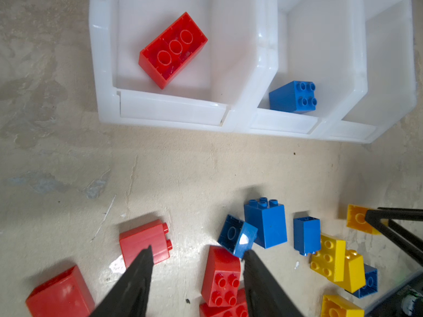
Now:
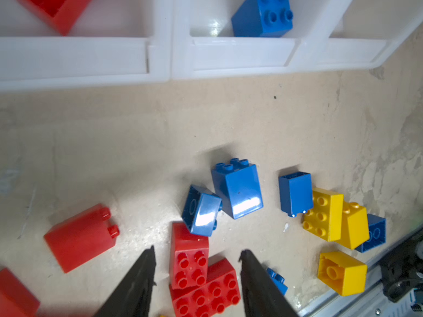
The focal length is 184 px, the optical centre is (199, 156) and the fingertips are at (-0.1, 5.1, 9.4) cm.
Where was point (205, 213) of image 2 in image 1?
[245, 240]
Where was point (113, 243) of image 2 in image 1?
[167, 256]
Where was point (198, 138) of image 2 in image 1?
[237, 176]
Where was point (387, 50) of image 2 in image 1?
[377, 133]
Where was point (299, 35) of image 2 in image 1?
[321, 115]
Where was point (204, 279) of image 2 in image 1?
[235, 301]
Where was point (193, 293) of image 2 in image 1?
[223, 313]
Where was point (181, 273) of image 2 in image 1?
[216, 292]
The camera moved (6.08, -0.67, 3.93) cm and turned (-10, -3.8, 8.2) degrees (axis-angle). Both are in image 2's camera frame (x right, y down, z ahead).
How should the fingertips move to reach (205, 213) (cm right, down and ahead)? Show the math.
Same point in image 1: (245, 240)
Lens distortion: small
Without the rotation = (245, 240) rotated by (10, 3.8, -8.2) degrees = (264, 197)
Disparity in x = 264 - 205 = 59 px
Pixels from centre = 264 - 199 = 65 px
Depth = (focal length · move right - pixels from centre · move ahead) / disparity = (184 · 6.08 - 65 · 3.93) / 59 = (1118.72 - 255.45) / 59 = 863.27 / 59 = 14.6 cm
Right of the camera ≈ 0.5 cm
Down from the camera ≈ 4.3 cm
Offset = (right, down, depth) - fingertips = (0.5, 4.3, 14.6) - (-0.1, 5.1, 9.4) = (0.6, -0.8, 5.2) cm
Is that point where the fingertips would close? no
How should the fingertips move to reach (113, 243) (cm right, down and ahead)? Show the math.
Same point in image 1: (167, 256)
Lens distortion: small
Without the rotation = (167, 256) rotated by (10, 3.8, -8.2) degrees = (193, 220)
Disparity in x = 193 - 113 = 80 px
Pixels from centre = 193 - 199 = -6 px
Depth = (focal length · move right - pixels from centre · move ahead) / disparity = (184 · 6.08 - (-6) · 3.93) / 80 = (1118.72 - (-23.58)) / 80 = 1142.3 / 80 = 14.3 cm
Right of the camera ≈ -6.6 cm
Down from the camera ≈ 6.3 cm
Offset = (right, down, depth) - fingertips = (-6.6, 6.3, 14.3) - (-0.1, 5.1, 9.4) = (-6.5, 1.2, 4.9) cm
Is that point where the fingertips would close? no
